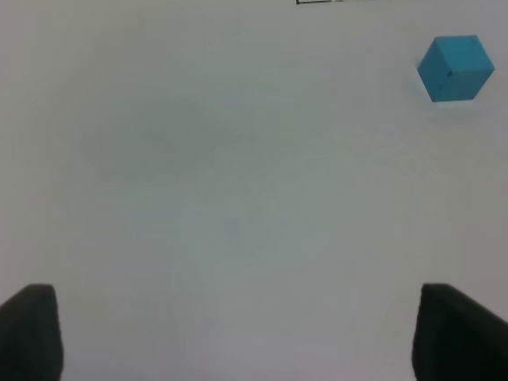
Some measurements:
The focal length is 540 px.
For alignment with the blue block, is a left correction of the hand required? no
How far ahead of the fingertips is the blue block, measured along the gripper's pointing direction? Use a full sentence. Ignoring sideways offset, the blue block is ahead of the fingertips along the gripper's axis by 29 cm.
